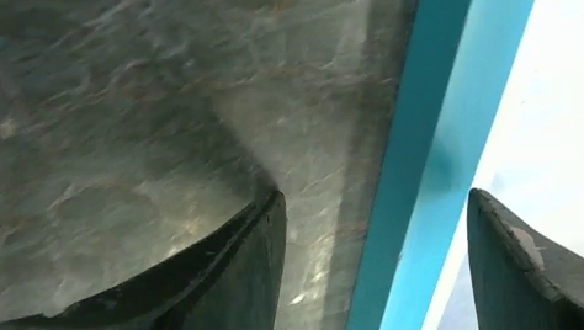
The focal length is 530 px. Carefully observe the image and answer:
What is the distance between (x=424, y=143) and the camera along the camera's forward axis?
0.142m

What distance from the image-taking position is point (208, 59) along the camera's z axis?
0.400 feet

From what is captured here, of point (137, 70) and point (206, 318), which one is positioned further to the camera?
point (137, 70)

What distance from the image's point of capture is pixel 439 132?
138 millimetres

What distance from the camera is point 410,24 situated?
134 millimetres

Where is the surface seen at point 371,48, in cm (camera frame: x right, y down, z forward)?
(2.1, -3.0, 13.5)

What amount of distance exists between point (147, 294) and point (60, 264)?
0.068 metres

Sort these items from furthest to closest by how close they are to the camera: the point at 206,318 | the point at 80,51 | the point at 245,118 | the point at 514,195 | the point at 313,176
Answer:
the point at 514,195
the point at 313,176
the point at 245,118
the point at 80,51
the point at 206,318

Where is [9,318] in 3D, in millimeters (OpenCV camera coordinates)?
(-69, 38, 148)

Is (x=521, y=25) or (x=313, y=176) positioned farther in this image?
(x=313, y=176)

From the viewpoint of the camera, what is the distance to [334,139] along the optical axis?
149 millimetres

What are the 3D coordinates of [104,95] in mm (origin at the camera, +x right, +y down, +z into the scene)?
(-39, -15, 119)

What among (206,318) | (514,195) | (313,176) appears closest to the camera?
(206,318)

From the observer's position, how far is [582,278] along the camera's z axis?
7.9 centimetres

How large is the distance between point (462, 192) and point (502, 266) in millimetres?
56

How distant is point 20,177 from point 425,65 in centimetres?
9.7

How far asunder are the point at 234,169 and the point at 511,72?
0.077 meters

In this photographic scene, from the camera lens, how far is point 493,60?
0.420 ft

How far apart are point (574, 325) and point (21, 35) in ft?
0.346

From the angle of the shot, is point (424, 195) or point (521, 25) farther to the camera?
point (424, 195)

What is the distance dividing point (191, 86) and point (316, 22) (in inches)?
1.26

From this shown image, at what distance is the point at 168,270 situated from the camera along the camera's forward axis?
9.6cm

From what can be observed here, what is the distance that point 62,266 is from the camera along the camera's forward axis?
5.65 inches
